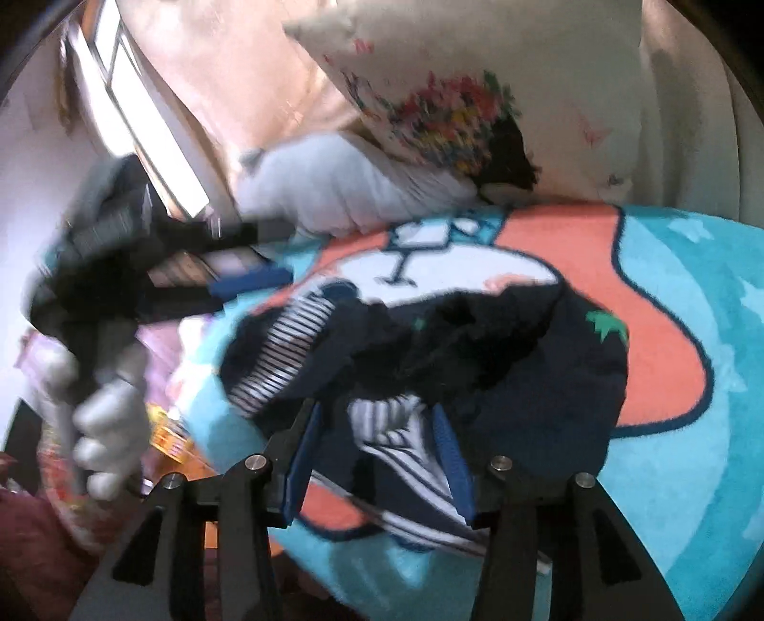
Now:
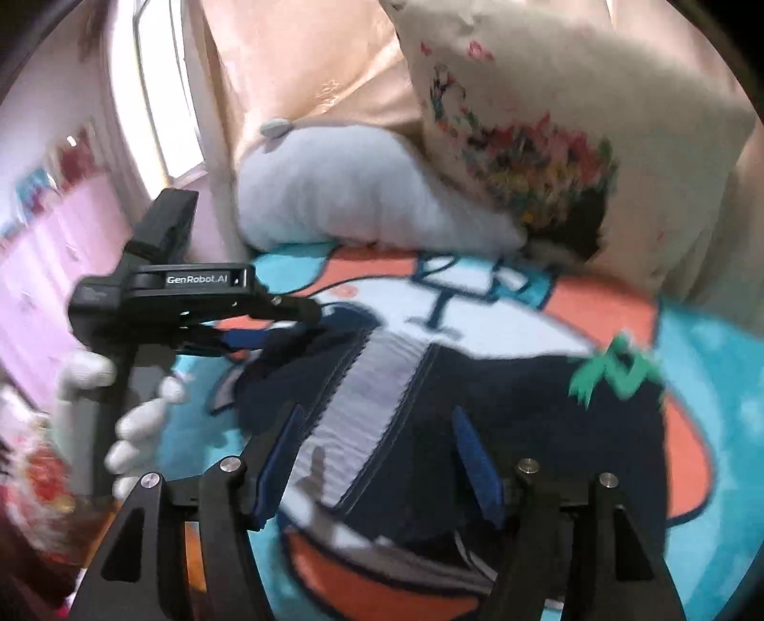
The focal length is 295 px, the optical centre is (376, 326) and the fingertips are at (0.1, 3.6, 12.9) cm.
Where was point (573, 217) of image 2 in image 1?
[494, 151]
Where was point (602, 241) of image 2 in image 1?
[534, 166]
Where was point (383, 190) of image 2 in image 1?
[340, 182]
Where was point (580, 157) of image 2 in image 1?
[474, 97]
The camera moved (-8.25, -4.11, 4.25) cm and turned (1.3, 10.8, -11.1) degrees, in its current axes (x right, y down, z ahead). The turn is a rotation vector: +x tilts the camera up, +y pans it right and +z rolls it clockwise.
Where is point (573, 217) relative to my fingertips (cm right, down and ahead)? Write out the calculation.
Match in image 1: (494, 151)
Lens distortion: too large to triangulate
Estimated depth ≈ 21.8 cm
Right of the camera ≈ 18.6 cm
Down from the camera ≈ -10.3 cm
From the fingertips = (right, down, depth) − fingertips = (18.6, -10.3, 21.8) − (0.1, 3.6, 12.9) = (18.5, -13.9, 8.9) cm
Would closing now pinch that exact spot? no
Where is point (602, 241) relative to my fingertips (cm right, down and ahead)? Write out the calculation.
Match in image 1: (534, 166)
Lens distortion: too large to triangulate
Estimated depth ≈ 21.5 cm
Right of the camera ≈ 22.0 cm
Down from the camera ≈ -8.3 cm
From the fingertips = (right, down, depth) − fingertips = (22.0, -8.3, 21.5) − (0.1, 3.6, 12.9) = (21.9, -11.9, 8.6) cm
Would closing now pinch that exact spot? no
